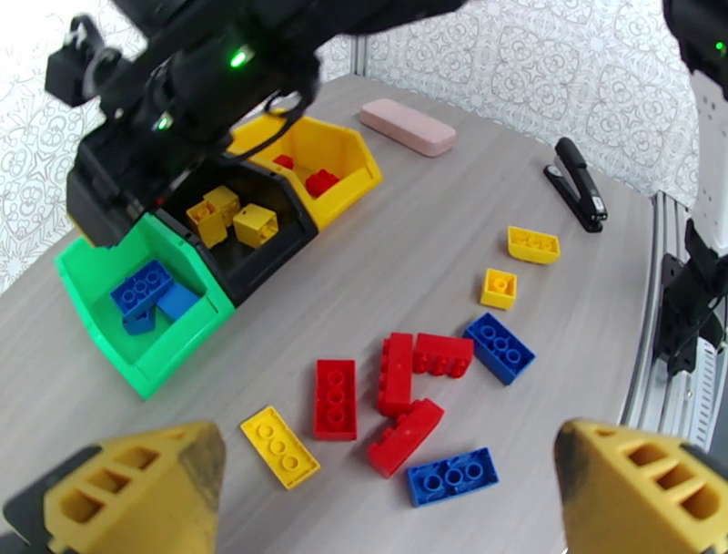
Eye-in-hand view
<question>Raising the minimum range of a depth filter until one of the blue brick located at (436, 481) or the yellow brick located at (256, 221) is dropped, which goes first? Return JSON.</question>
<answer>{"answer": "the blue brick"}</answer>
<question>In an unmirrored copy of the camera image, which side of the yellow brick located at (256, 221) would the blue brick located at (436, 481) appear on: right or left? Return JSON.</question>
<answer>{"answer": "right"}</answer>
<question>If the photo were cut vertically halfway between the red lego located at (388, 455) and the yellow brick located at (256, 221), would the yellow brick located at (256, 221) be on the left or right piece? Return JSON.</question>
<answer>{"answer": "left"}</answer>
